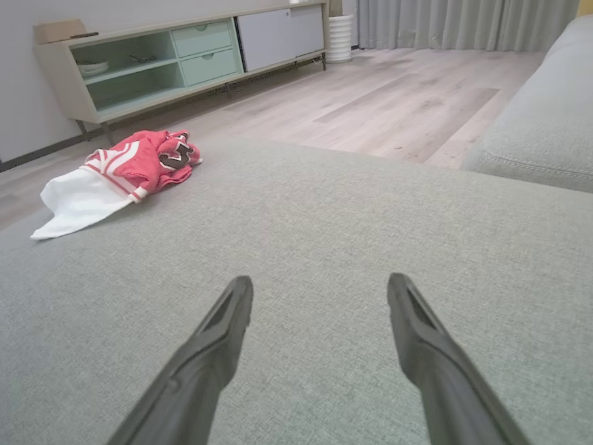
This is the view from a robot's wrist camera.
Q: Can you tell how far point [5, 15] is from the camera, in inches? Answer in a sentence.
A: The range from the camera to point [5, 15] is 65.9 inches.
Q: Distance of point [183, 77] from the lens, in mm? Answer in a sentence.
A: Measured from the camera, point [183, 77] is 2068 millimeters away.
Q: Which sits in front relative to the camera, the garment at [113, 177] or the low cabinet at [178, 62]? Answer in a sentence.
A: Of the two, the garment at [113, 177] and the low cabinet at [178, 62], the one nearest the camera is the garment.
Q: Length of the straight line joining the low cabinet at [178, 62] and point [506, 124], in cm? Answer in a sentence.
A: Going straight from the low cabinet at [178, 62] to point [506, 124] covers 191.9 centimeters.
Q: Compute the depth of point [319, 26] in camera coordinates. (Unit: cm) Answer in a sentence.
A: Seen from the camera, point [319, 26] lies at a depth of 282.1 centimeters.
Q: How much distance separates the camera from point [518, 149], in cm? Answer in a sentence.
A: Looking through the camera, point [518, 149] is about 49.6 centimeters away.
